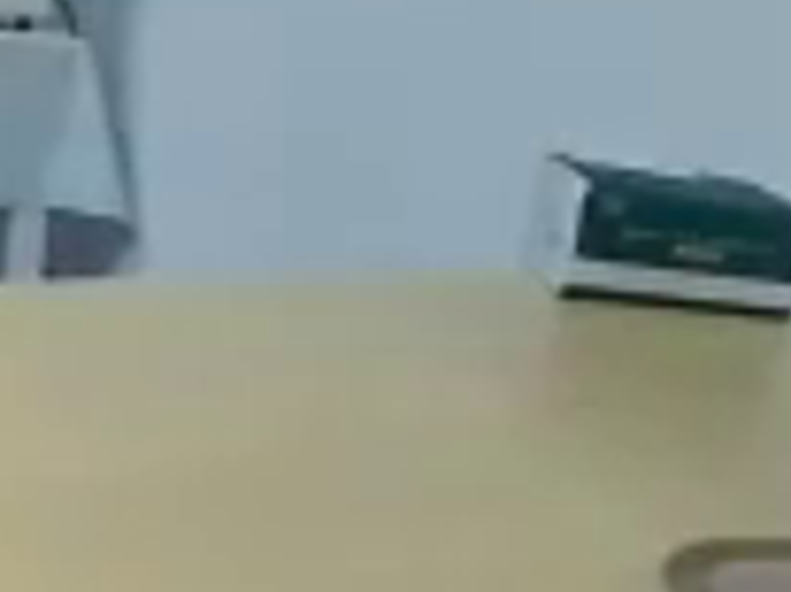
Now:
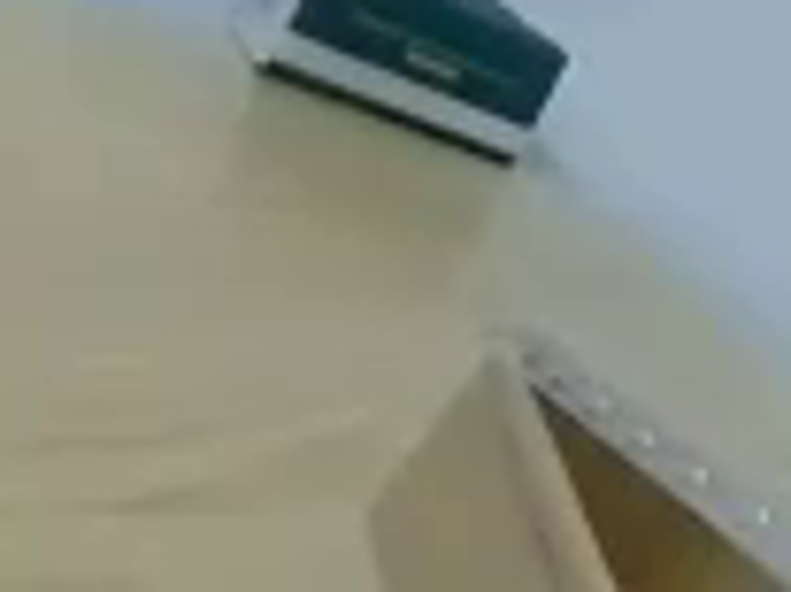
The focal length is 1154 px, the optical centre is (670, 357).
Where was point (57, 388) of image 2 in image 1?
[436, 570]
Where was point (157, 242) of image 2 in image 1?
[495, 453]
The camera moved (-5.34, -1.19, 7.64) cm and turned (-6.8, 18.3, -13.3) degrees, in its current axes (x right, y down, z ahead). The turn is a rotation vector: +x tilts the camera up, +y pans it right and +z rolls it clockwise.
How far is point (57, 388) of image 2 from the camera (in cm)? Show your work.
Same point in image 1: (436, 570)
Lens distortion: too large to triangulate
Depth ≈ 24.3 cm
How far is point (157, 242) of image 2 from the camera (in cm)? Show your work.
Same point in image 1: (495, 453)
Lens distortion: too large to triangulate
Depth ≈ 33.3 cm
